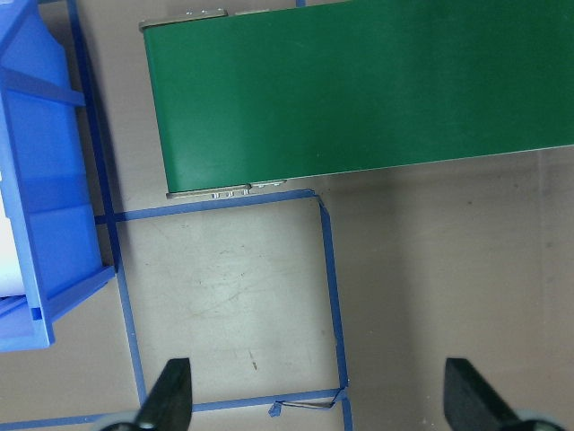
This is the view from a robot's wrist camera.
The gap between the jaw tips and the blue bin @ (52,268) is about 0.308m.
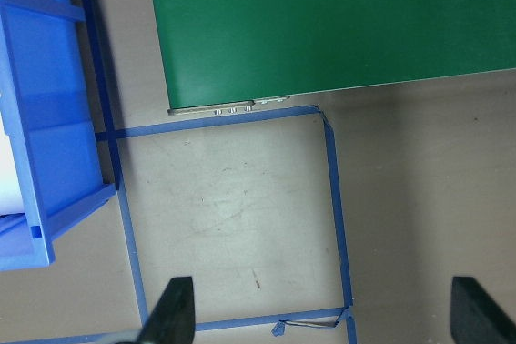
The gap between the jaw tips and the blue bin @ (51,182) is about 0.309m.
